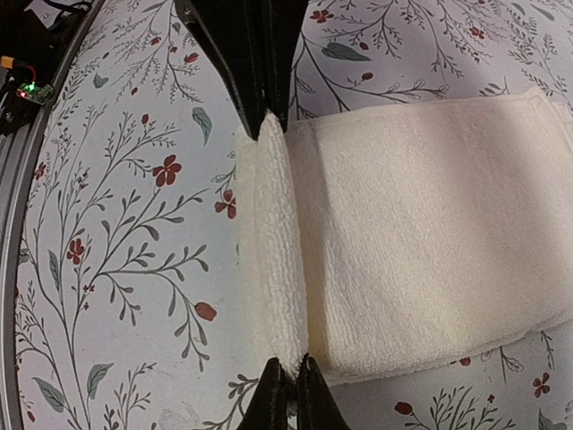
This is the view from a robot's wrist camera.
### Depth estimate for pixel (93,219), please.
0.161 metres

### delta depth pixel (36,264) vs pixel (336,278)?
0.033 metres

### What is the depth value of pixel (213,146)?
0.167 metres

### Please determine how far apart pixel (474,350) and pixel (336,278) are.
0.071 metres

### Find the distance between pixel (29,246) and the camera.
0.162 metres

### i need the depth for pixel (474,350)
0.106 metres

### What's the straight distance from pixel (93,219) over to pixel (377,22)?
0.239 metres

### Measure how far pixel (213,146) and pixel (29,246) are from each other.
0.154 metres

